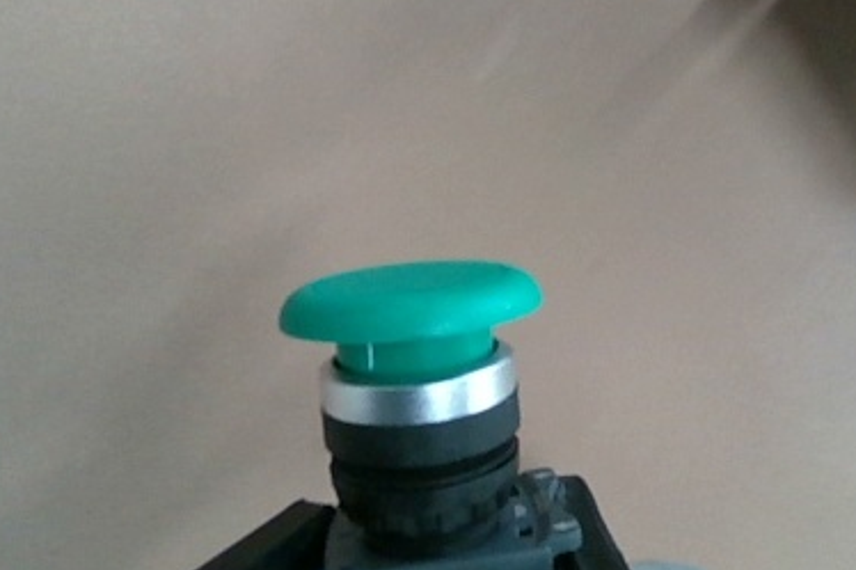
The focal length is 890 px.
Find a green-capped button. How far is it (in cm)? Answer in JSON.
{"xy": [403, 323], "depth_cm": 12.0}
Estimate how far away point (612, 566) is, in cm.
12.5
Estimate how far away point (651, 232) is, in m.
0.316
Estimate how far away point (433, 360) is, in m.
0.125
